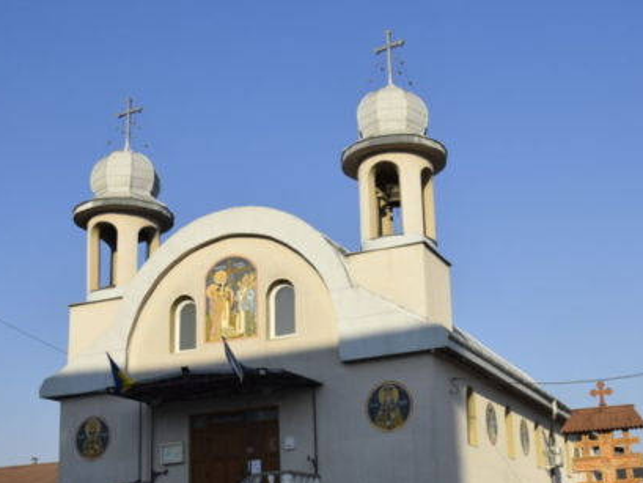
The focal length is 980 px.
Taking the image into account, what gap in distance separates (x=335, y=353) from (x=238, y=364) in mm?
2619

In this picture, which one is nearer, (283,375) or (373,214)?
(283,375)

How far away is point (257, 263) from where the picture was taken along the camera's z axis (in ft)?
76.1

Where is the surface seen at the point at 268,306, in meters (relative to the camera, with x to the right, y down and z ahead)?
(-1.25, 1.52, 22.93)

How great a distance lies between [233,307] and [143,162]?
6.78 metres

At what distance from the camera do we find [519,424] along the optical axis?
2666 centimetres

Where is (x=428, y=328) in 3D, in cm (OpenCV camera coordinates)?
(224, 181, 2025)

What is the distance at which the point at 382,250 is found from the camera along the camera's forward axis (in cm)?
2213

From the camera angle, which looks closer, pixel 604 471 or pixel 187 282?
pixel 604 471

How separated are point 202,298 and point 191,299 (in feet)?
1.89

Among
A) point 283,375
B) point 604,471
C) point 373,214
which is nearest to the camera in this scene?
point 604,471

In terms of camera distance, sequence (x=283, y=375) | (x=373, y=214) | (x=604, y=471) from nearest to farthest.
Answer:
(x=604, y=471)
(x=283, y=375)
(x=373, y=214)

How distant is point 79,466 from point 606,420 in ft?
42.9

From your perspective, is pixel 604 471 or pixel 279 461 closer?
pixel 604 471

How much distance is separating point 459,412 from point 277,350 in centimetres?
441

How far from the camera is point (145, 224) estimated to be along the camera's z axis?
27469 mm

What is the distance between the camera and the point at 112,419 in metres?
23.9

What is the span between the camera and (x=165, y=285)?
24.3 metres

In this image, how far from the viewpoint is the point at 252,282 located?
2313 cm

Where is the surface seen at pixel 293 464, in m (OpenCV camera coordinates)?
(-0.63, 4.92, 21.30)

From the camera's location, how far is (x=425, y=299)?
21330 mm

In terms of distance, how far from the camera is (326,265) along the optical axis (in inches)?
873

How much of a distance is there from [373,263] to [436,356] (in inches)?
111
